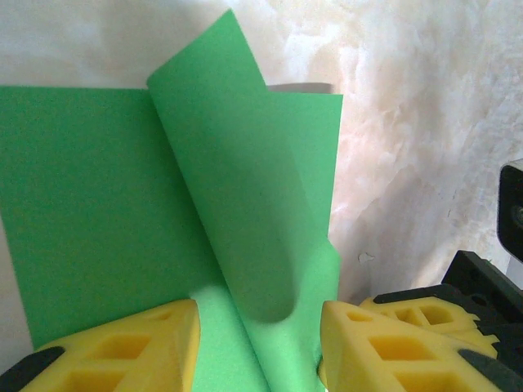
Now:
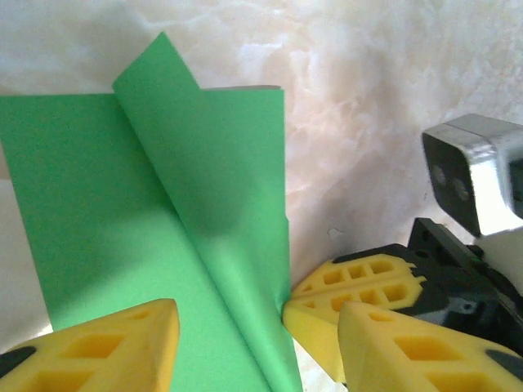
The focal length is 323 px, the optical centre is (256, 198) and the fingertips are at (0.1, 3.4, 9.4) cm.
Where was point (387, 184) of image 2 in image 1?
[418, 202]
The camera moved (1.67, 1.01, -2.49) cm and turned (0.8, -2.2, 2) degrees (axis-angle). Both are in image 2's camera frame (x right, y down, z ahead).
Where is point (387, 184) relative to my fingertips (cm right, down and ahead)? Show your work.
In image 1: (418, 202)
Lens distortion: small
Without the rotation = (418, 202) rotated by (-0.8, 2.2, -2) degrees = (434, 201)
Shift in x = 434 - 387 = 47 px
Pixels from centre = 434 - 256 = 178 px
Depth = (focal length · move right - pixels from centre · move ahead) / shift = (323 · 1.67 - 178 · (-2.49)) / 47 = (539.41 - (-443.22)) / 47 = 982.63 / 47 = 20.9 cm
Right of the camera = (x - centre x) · depth / focal length = (387 - 256) · 20.9 / 323 = 8.5 cm
Down from the camera = (y - centre y) · depth / focal length = (184 - 198) · 20.9 / 323 = -0.9 cm
Offset = (right, down, depth) - fingertips = (8.5, -0.9, 20.9) - (0.1, 3.4, 9.4) = (8.4, -4.3, 11.5) cm
Between the fingers? no
